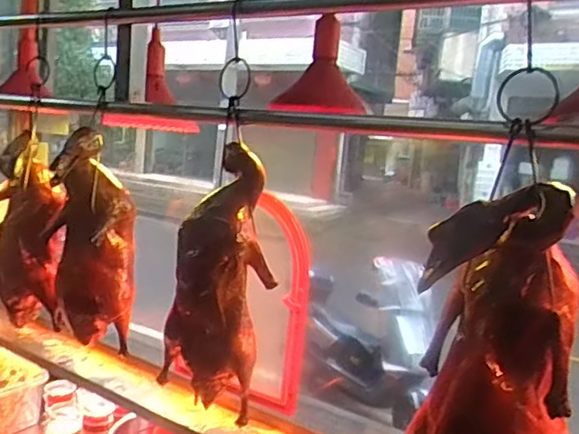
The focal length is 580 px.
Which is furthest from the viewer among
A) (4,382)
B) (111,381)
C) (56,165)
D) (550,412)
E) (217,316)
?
(4,382)

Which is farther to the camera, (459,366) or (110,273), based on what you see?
(110,273)

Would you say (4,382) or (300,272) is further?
(4,382)

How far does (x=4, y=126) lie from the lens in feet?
5.831

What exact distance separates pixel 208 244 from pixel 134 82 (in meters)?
0.380

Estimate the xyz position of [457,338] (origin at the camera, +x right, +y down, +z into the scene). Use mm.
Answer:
(189, 136, 658)

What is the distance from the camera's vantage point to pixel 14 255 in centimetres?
107.3

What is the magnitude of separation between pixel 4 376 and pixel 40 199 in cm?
56.0

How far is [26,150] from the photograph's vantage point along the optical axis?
3.470ft

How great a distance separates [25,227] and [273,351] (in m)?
0.718

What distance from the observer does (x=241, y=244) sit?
792 millimetres

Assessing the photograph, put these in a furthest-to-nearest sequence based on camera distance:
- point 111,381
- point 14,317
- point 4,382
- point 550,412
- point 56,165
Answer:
1. point 4,382
2. point 14,317
3. point 111,381
4. point 56,165
5. point 550,412

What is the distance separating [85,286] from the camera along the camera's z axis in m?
0.965

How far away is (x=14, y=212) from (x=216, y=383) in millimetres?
504

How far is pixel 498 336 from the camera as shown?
0.604 metres

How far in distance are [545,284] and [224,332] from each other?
1.357 ft

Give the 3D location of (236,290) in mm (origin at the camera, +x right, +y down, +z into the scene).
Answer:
(-72, 100, 796)

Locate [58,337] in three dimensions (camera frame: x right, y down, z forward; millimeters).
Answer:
(-459, 239, 1161)

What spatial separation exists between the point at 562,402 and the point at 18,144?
38.11 inches

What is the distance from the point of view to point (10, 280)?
1.089m

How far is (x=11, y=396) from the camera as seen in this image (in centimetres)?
139.9

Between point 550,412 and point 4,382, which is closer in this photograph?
point 550,412

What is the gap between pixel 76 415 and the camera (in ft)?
4.249
